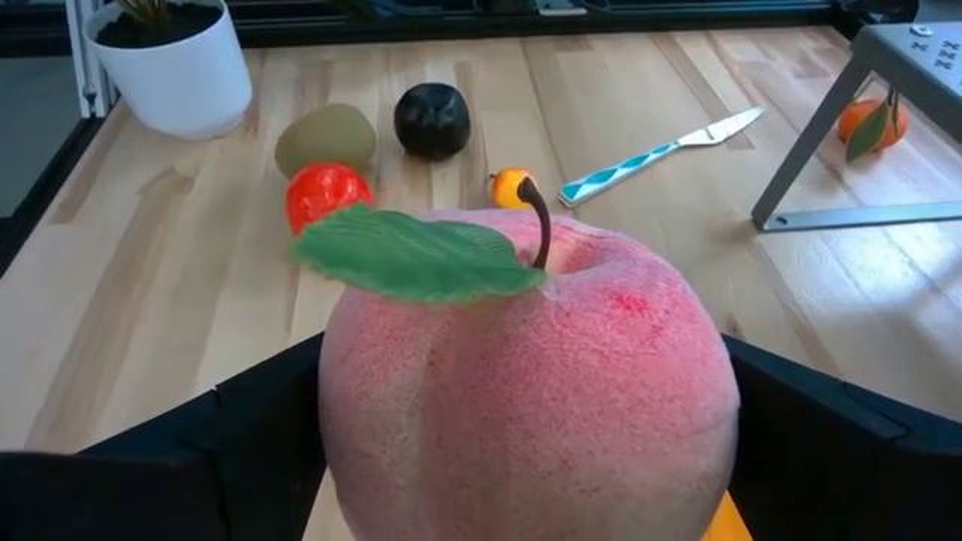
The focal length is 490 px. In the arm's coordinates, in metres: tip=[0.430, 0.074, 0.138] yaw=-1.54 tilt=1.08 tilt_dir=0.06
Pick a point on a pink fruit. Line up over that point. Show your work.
Pink fruit: pixel (526, 377)
Where the gripper would land: (527, 352)
Gap right in the picture ≈ -0.002 m
Gap up in the picture ≈ -0.025 m
Picture right, in the arm's axes = (cos(yaw), sin(yaw)) = (cos(-1.54), sin(-1.54)) = (0.031, -1.000)
Picture up, in the arm's axes = (-sin(yaw), cos(yaw)) = (1.000, 0.031)
Move = gap right × picture right + gap up × picture up = -0.002 × (0.031, -1.000) + (-0.025) × (1.000, 0.031) = (-0.025, 0.001) m
Target = tip + move = (0.430, 0.074) + (-0.025, 0.001) = (0.405, 0.075) m
Length of the move = √((-0.025)² + 0.001²) = 0.025 m
Lined up already (within 0.02 m)? 0.025 ≥ 0.02, so no
